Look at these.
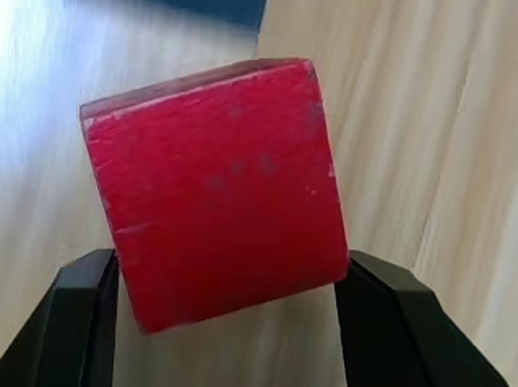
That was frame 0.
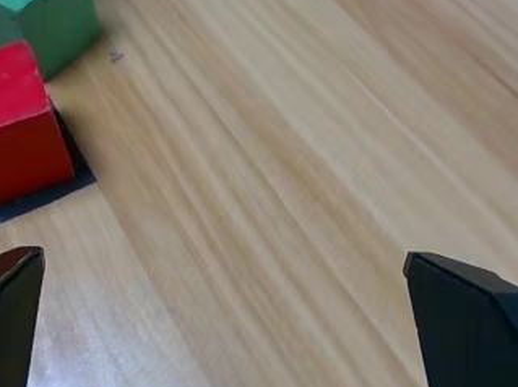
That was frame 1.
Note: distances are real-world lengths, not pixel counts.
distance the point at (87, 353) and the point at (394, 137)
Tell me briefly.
Around 14.4 cm.

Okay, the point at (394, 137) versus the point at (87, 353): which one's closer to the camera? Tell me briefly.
The point at (87, 353), by the look of it.

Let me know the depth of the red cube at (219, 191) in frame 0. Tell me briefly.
11.1 cm from the camera.

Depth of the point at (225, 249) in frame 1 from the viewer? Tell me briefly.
About 23.1 cm.

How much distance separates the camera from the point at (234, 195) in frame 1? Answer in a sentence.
That's 24.5 cm.

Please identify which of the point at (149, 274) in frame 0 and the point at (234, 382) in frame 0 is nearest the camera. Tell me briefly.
Going with the point at (149, 274) in frame 0.

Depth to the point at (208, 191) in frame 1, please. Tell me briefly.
Roughly 24.6 cm.

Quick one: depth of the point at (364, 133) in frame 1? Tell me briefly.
Depth: 26.2 cm.

